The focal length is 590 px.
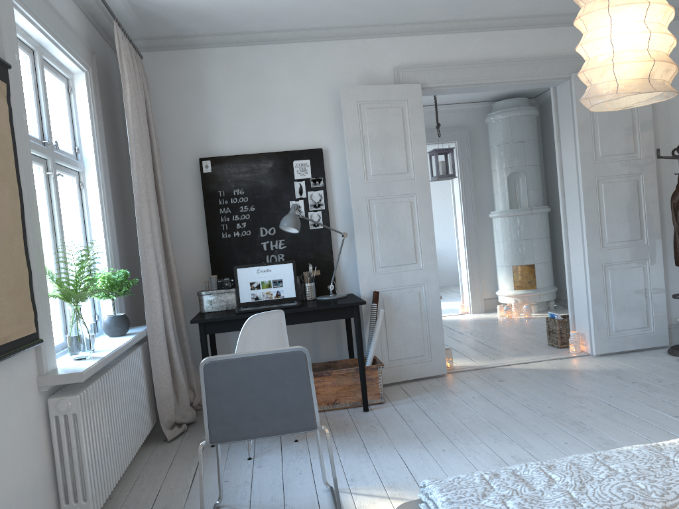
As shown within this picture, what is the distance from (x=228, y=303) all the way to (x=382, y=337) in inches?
48.4

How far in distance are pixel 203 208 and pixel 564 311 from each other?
16.1 ft

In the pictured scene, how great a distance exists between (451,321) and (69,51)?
18.1 feet

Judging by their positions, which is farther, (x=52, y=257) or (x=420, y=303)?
(x=420, y=303)

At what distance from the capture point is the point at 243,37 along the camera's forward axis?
447 centimetres

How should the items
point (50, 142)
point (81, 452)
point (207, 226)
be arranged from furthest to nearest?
point (207, 226) → point (50, 142) → point (81, 452)

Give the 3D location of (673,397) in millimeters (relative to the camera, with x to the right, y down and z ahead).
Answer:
(2086, 825, 3674)

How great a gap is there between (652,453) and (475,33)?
4.09 metres

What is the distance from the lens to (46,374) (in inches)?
96.5

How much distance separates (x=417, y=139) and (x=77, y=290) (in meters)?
2.88

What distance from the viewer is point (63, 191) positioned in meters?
3.34

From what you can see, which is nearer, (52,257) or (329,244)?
(52,257)

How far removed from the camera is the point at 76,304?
2.74 m

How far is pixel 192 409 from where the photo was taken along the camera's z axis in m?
4.07

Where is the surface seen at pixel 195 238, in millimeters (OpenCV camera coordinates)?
(-1117, -204, 4555)

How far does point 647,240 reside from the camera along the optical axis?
16.1 feet

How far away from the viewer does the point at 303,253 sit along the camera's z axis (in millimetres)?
4599

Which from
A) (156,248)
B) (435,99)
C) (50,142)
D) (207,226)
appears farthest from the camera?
(435,99)

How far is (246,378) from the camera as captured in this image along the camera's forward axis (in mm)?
2265

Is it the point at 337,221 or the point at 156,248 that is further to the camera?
the point at 337,221

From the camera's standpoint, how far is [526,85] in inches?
193

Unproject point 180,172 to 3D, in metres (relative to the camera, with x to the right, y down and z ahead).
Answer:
(-1.23, -0.71, 4.52)

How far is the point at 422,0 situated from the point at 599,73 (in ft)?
7.92
